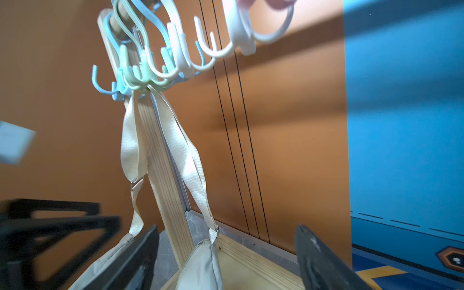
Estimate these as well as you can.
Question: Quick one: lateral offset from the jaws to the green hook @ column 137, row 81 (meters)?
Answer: 0.135 m left

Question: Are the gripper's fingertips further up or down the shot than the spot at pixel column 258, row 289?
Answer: up

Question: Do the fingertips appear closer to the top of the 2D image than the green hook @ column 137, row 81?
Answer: no

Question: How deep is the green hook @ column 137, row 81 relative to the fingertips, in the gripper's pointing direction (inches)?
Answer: 7.5 in

